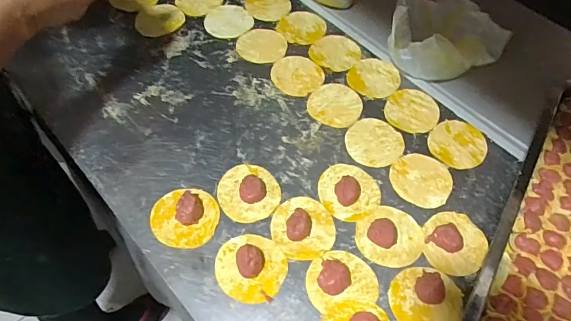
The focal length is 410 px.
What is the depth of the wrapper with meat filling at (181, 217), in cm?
52.4
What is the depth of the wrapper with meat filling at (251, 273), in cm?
49.4
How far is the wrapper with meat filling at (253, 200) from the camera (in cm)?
55.0
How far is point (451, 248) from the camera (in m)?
0.52
